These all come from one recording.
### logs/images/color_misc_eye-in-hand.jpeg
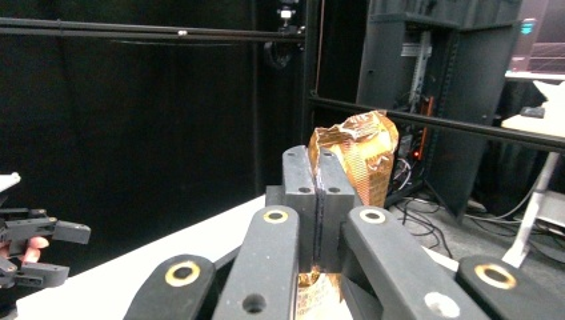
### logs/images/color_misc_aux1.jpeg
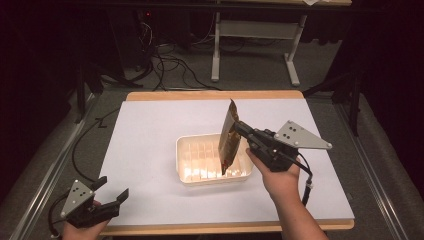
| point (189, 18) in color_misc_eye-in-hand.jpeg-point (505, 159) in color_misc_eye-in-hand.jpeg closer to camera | point (189, 18) in color_misc_eye-in-hand.jpeg |
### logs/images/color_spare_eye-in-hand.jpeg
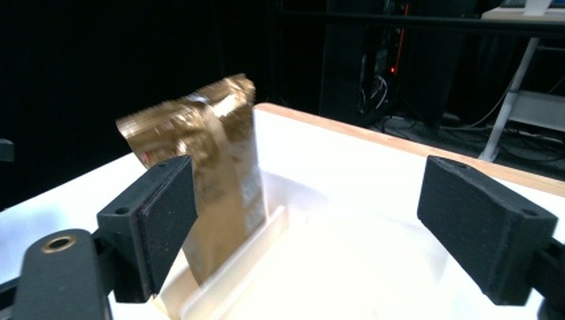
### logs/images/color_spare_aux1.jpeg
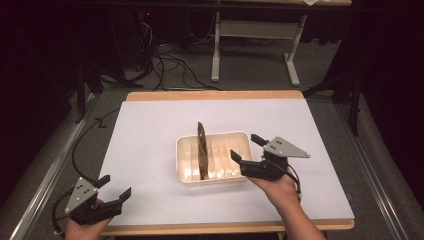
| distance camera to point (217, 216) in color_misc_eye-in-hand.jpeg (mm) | 630 |
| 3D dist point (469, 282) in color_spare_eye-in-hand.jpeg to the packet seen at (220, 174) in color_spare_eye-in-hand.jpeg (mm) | 248 |
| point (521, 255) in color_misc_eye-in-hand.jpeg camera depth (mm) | 1422 |
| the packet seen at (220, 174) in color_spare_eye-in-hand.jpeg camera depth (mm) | 196 |
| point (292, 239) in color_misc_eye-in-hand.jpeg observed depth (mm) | 64 |
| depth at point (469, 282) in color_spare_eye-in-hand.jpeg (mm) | 265 |
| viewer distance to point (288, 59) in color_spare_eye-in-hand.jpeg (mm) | 1522 |
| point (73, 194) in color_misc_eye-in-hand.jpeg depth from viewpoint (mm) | 1029 |
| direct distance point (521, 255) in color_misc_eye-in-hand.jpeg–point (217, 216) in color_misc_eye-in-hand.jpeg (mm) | 1583 |
